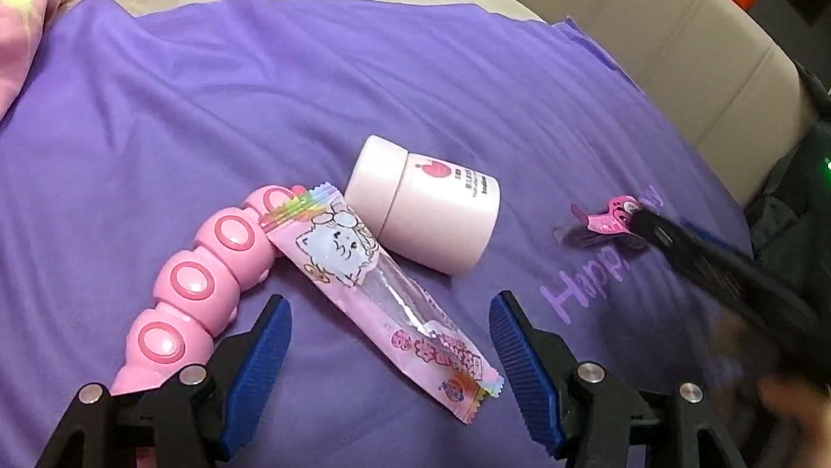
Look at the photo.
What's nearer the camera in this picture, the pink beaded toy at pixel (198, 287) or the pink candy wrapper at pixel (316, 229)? the pink beaded toy
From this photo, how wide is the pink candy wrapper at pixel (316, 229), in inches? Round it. approx. 1 inch
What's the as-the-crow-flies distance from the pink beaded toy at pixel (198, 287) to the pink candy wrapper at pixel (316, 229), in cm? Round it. approx. 5 centimetres
